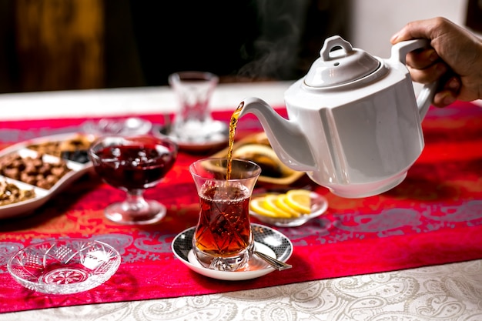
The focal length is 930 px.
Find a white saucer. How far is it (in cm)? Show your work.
Pixel: (254, 265)
Endpoints: (177, 256), (291, 252)
Size in the image = √((291 - 177)² + (256 - 252)²) = 114 px
Real size ≈ 11.7 cm
Distance from the camera = focal length · real size / size in the image = 930 · 11.7 / 114 = 95.4 cm
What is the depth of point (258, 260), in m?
0.93
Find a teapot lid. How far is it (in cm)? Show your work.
Pixel: (339, 65)
Endpoints: (305, 76), (376, 58)
Size in the image = √((376 - 305)² + (76 - 58)²) = 73 px
Real size ≈ 7.1 cm
Distance from the camera = focal length · real size / size in the image = 930 · 7.1 / 73 = 90.5 cm
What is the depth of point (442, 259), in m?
0.96
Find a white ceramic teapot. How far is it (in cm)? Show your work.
Pixel: (350, 120)
Endpoints: (272, 146), (433, 92)
Size in the image = √((433 - 272)² + (146 - 92)²) = 170 px
Real size ≈ 16.6 cm
Distance from the camera = focal length · real size / size in the image = 930 · 16.6 / 170 = 90.8 cm
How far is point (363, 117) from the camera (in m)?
0.88
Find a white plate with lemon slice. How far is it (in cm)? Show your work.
Pixel: (287, 207)
Endpoints: (249, 209), (327, 205)
Size in the image = √((327 - 249)² + (209 - 205)²) = 78 px
Real size ≈ 8.8 cm
Distance from the camera = focal length · real size / size in the image = 930 · 8.8 / 78 = 104.9 cm
